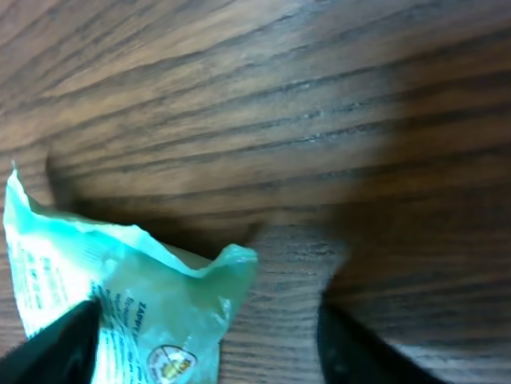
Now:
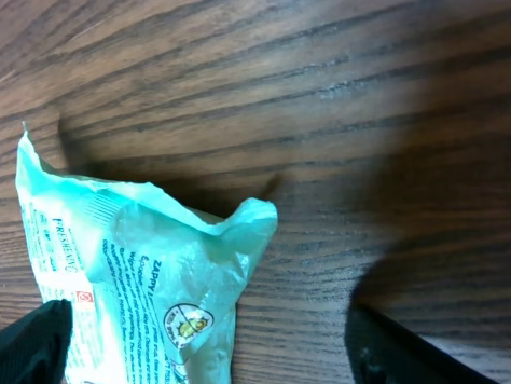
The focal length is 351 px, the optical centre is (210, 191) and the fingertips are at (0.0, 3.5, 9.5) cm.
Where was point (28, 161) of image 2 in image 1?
[17, 200]
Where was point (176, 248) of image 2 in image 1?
[160, 291]
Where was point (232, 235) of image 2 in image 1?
[214, 279]
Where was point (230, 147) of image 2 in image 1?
[211, 190]
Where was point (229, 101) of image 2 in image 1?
[210, 148]
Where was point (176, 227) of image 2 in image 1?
[161, 269]
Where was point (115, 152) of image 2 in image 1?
[101, 191]
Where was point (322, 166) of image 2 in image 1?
[299, 211]
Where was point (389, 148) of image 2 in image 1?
[360, 196]
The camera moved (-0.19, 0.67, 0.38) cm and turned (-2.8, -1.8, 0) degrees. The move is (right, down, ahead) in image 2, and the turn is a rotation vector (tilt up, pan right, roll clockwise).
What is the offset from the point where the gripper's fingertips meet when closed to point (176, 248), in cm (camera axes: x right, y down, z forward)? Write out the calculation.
Match in image 1: (160, 291)
Lens distortion: small
Without the rotation = (160, 291) rotated by (2.8, 1.8, 0) degrees = (172, 272)
Disparity in y = 272 − 248 = 24 px
Pixels from centre = 272 − 191 = 81 px
Depth = (focal length × move down − pixels from centre × move ahead) ÷ disparity = (351 × 0.67 − 81 × 0.38) ÷ 24 = (235.17 − 30.78) ÷ 24 = 204.39 ÷ 24 = 8.5 cm
Right of the camera = (x − centre x) × depth ÷ focal length = (176 − 210) × 8.5 ÷ 351 = -0.8 cm
Down from the camera = (y − centre y) × depth ÷ focal length = (248 − 191) × 8.5 ÷ 351 = 1.4 cm
From the fingertips = (right, down, depth) − fingertips = (-0.8, 1.4, 8.5) − (0.0, 3.5, 9.5) = (-0.8, -2.1, -1.0) cm
Between the fingers? no
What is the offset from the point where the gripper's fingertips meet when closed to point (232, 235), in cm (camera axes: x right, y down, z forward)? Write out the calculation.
Match in image 1: (214, 279)
Lens distortion: small
Without the rotation = (214, 279) rotated by (2.8, 1.8, 0) degrees = (225, 261)
Disparity in y = 261 − 235 = 26 px
Pixels from centre = 261 − 191 = 70 px
Depth = (focal length × move down − pixels from centre × move ahead) ÷ disparity = (351 × 0.67 − 70 × 0.38) ÷ 26 = (235.17 − 26.6) ÷ 26 = 208.57 ÷ 26 = 8.0 cm
Right of the camera = (x − centre x) × depth ÷ focal length = (232 − 210) × 8.0 ÷ 351 = 0.5 cm
Down from the camera = (y − centre y) × depth ÷ focal length = (235 − 191) × 8.0 ÷ 351 = 1.0 cm
From the fingertips = (right, down, depth) − fingertips = (0.5, 1.0, 8.0) − (0.0, 3.5, 9.5) = (0.5, -2.5, -1.5) cm
Between the fingers? no
